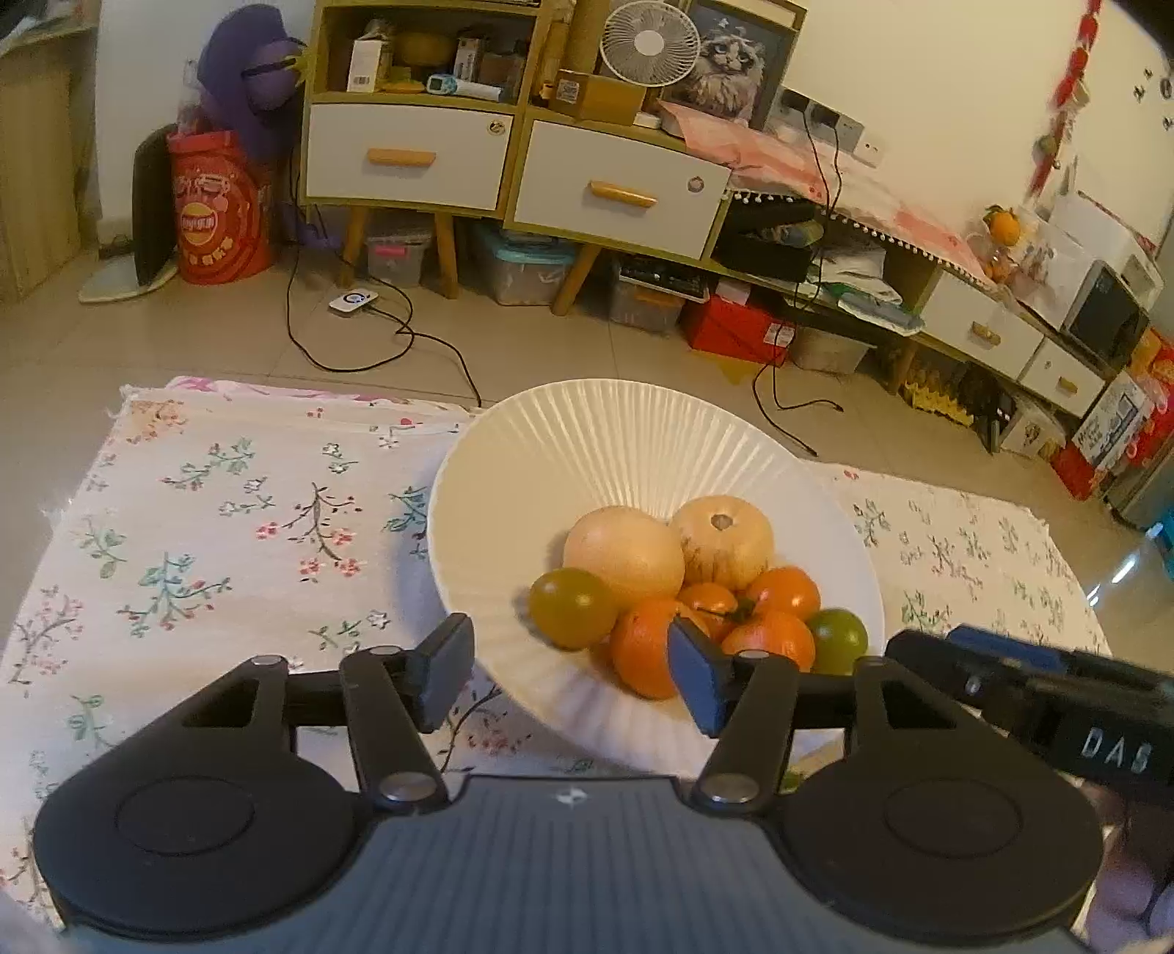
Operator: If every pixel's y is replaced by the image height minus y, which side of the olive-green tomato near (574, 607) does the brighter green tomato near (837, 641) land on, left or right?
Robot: right
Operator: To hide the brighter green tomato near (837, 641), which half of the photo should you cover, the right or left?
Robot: right
